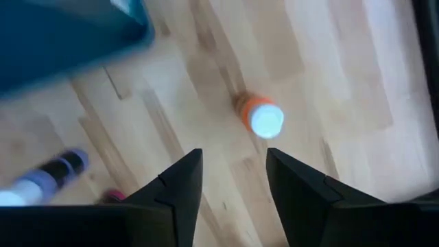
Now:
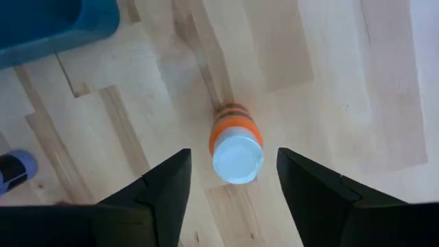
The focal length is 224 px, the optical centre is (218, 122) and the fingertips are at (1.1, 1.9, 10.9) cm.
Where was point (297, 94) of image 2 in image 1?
[293, 81]
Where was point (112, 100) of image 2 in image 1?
[151, 99]
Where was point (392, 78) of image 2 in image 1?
[361, 64]
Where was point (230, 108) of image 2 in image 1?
[245, 96]
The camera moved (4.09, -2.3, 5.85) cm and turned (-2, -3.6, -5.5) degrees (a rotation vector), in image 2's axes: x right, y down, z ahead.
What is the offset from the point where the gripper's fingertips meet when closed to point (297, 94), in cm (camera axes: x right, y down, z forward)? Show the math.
In image 1: (293, 81)
Lens distortion: small
With the camera's turn undone = (293, 81) rotated by (2, 3.6, 5.5) degrees = (314, 80)
Shift in x = 314 − 297 = 17 px
Pixels from centre = 314 − 218 = 96 px
Depth = (focal length × move right − pixels from centre × move ahead) ÷ shift = (224 × 4.09 − 96 × 5.85) ÷ 17 = (916.16 − 561.6) ÷ 17 = 354.56 ÷ 17 = 20.9 cm
Right of the camera = (x − centre x) × depth ÷ focal length = (297 − 218) × 20.9 ÷ 224 = 7.4 cm
Down from the camera = (y − centre y) × depth ÷ focal length = (94 − 122) × 20.9 ÷ 224 = -2.6 cm
Offset = (right, down, depth) − fingertips = (7.4, -2.6, 20.9) − (1.1, 1.9, 10.9) = (6.3, -4.5, 10.0) cm
Is that point where the fingertips would close? no
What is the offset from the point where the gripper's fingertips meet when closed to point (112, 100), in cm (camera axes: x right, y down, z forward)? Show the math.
In image 1: (151, 99)
Lens distortion: small
With the camera's turn undone = (151, 99) rotated by (2, 3.6, 5.5) degrees = (169, 86)
Shift in x = 169 − 112 = 57 px
Pixels from centre = 169 − 218 = -49 px
Depth = (focal length × move right − pixels from centre × move ahead) ÷ shift = (224 × 4.09 − (-49) × 5.85) ÷ 57 = (916.16 − (-286.65)) ÷ 57 = 1202.81 ÷ 57 = 21.1 cm
Right of the camera = (x − centre x) × depth ÷ focal length = (112 − 218) × 21.1 ÷ 224 = -10.0 cm
Down from the camera = (y − centre y) × depth ÷ focal length = (100 − 122) × 21.1 ÷ 224 = -2.1 cm
Offset = (right, down, depth) − fingertips = (-10.0, -2.1, 21.1) − (1.1, 1.9, 10.9) = (-11.1, -4.0, 10.2) cm
Is that point where the fingertips would close? no
